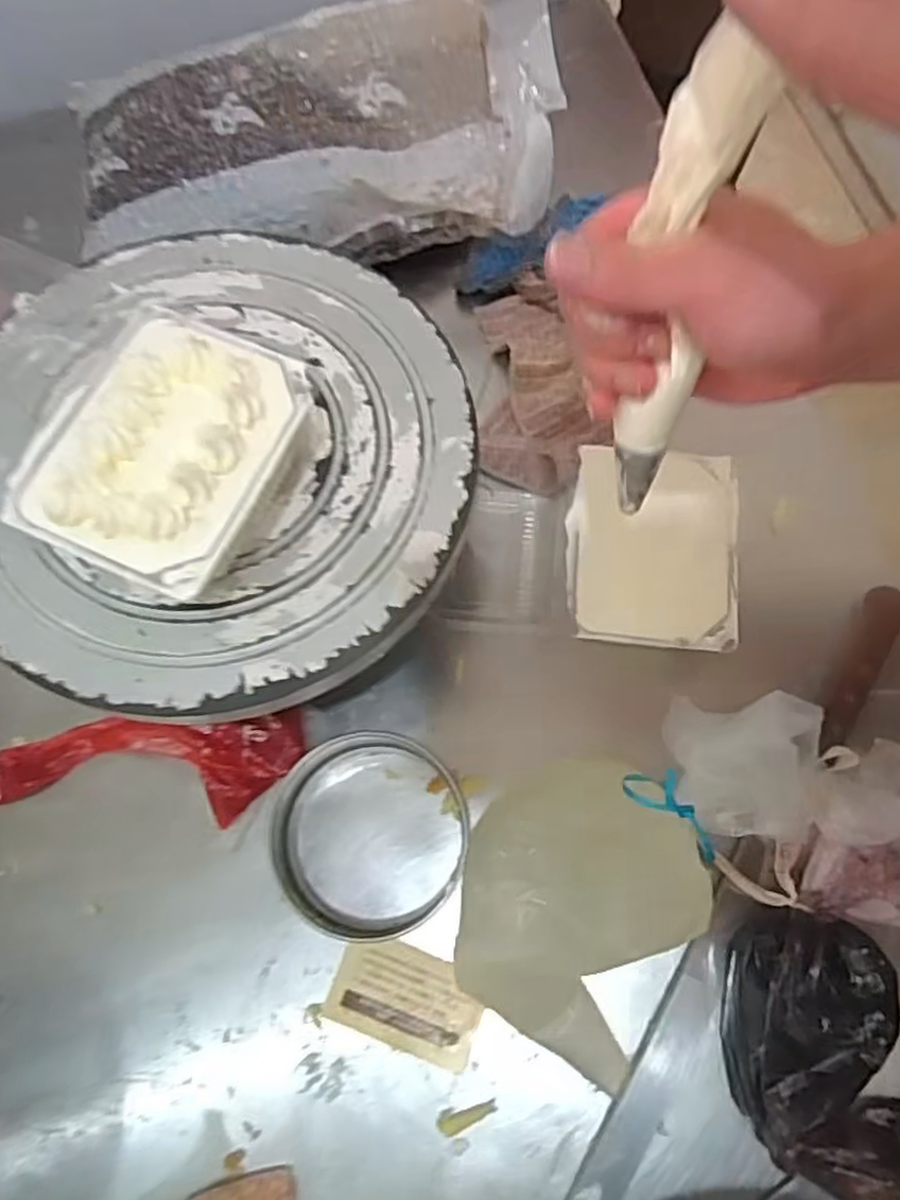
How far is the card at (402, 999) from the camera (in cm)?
43.3
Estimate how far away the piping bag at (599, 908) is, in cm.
42.7
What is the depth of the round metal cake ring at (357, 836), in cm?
44.0
